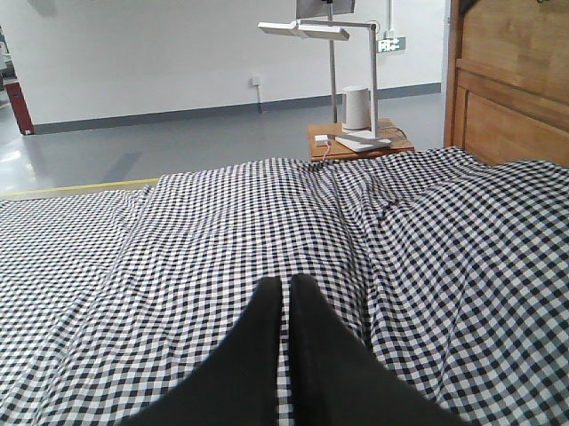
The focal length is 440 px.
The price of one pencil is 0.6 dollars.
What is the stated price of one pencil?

0.6 dollars

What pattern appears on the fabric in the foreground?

The fabric has a small black-and-white checked pattern.

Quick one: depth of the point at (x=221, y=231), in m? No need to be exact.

1.03

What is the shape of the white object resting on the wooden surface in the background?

Roughly cylindrical

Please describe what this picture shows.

The picture shows an indoor space with a large cloth-covered surface in the foreground, a dark gripper-like shape at the bottom edge, and wooden furniture, a stand and a pale wall in the background.

